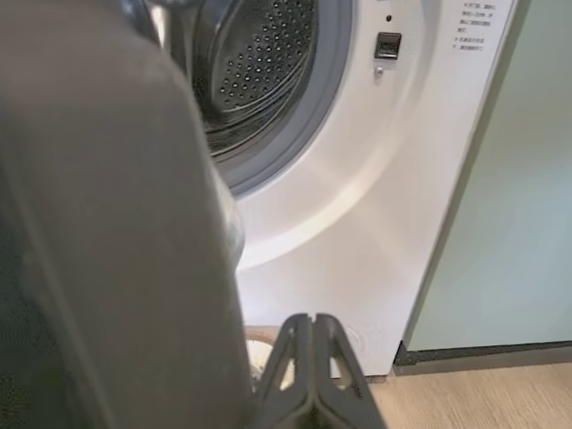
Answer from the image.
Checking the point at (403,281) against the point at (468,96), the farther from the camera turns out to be the point at (403,281).
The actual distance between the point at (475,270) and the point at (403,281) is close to nine centimetres.
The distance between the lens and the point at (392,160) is forty-eight centimetres.
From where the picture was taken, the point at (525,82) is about forty-five centimetres away.
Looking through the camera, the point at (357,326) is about sixty-three centimetres away.
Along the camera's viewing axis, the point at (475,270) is fifty-nine centimetres out.
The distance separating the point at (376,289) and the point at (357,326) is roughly seven centimetres.
